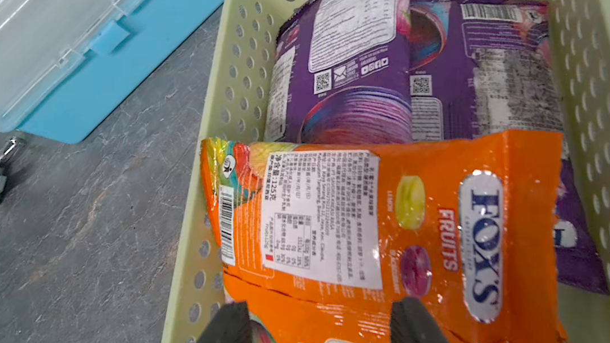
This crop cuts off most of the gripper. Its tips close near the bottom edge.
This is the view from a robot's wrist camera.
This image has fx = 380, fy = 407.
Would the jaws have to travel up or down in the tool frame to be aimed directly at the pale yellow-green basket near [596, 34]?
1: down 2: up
2

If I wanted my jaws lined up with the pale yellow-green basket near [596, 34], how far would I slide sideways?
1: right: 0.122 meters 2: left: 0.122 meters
1

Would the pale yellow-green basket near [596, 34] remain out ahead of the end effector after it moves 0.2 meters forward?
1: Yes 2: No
2

